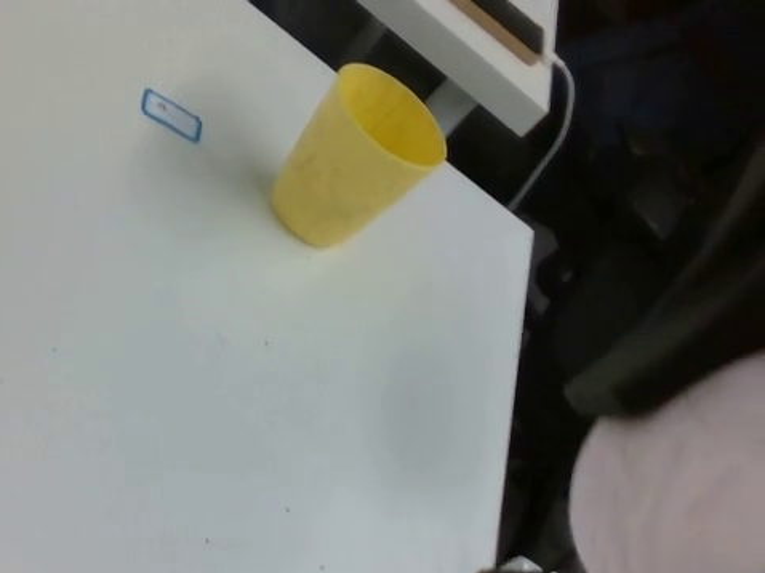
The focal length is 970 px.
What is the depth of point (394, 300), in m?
0.62
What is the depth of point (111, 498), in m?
0.39
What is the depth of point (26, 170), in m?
0.48
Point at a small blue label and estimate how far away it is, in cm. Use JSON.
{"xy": [170, 114], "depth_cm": 59.5}
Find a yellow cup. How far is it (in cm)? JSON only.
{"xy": [359, 157], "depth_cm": 52.8}
